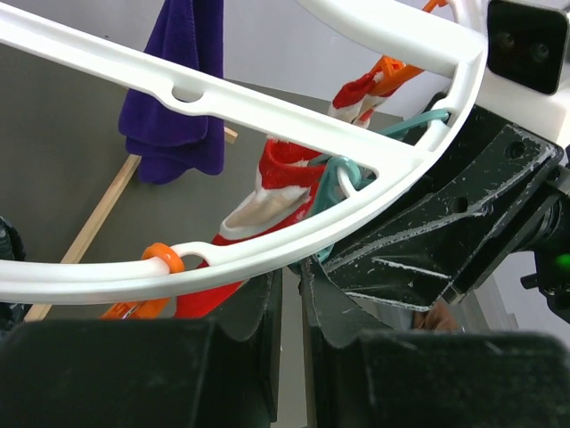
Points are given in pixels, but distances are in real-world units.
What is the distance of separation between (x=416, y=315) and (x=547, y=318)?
323 mm

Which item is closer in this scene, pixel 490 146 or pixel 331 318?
pixel 331 318

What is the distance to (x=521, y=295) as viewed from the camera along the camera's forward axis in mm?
821

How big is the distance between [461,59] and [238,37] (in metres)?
0.65

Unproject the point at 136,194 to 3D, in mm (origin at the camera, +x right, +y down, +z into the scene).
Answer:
(-249, -32, 564)

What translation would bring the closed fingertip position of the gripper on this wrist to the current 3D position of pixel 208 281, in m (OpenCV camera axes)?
(-0.024, 0.000, -0.050)

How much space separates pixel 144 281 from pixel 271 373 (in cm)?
4.1

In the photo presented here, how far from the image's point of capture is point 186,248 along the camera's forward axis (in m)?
0.10

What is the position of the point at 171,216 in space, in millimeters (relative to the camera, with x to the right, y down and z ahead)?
(-196, 3, 577)

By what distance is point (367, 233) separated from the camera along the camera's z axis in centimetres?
15.8

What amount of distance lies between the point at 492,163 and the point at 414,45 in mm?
62

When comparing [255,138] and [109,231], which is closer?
[109,231]

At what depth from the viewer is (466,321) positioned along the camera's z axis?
78.0 cm

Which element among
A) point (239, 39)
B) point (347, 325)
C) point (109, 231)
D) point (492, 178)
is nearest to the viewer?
point (347, 325)

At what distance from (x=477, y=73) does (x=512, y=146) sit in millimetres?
34

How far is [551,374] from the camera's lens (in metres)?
0.03

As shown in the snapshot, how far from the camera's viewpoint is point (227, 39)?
0.70 m

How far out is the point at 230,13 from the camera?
25.52 inches

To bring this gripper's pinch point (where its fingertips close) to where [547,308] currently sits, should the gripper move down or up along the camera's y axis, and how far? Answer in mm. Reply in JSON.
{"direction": "down", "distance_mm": 193}

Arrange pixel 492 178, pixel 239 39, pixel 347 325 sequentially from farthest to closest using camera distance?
1. pixel 239 39
2. pixel 492 178
3. pixel 347 325

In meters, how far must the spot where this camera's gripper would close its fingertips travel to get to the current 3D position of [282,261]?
0.04

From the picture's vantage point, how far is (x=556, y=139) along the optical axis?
0.513 ft

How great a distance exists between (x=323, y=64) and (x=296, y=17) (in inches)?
5.91

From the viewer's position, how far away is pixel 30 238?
46.7cm

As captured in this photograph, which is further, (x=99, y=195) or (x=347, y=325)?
(x=99, y=195)

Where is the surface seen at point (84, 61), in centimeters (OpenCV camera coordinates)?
(-6.3, -4.7, 10.6)

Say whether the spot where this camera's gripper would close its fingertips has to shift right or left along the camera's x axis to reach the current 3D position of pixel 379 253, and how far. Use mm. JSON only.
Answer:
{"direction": "right", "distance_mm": 41}
